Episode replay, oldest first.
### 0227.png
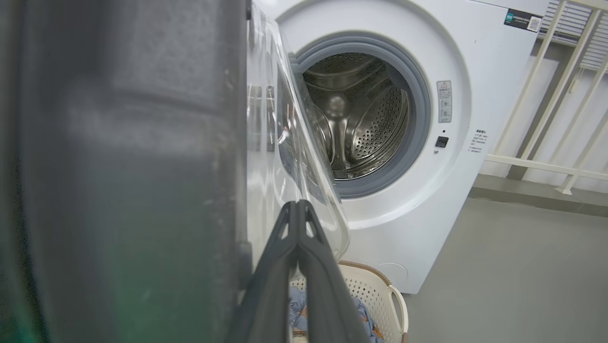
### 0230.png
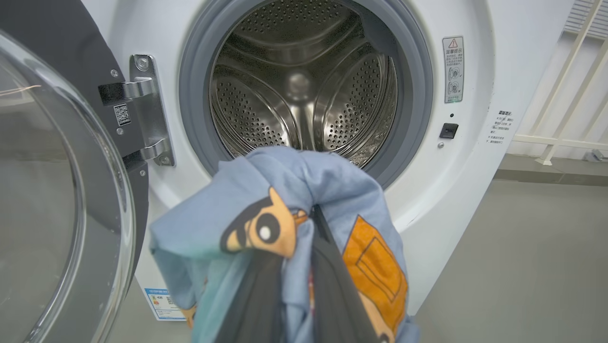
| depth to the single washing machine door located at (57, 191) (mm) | 176 |
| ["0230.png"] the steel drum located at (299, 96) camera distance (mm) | 589 |
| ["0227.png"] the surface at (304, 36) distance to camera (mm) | 398 |
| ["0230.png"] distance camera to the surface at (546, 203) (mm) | 1016 |
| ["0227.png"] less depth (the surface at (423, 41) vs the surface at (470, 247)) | surface at (423, 41) |
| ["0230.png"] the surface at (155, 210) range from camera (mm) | 328 |
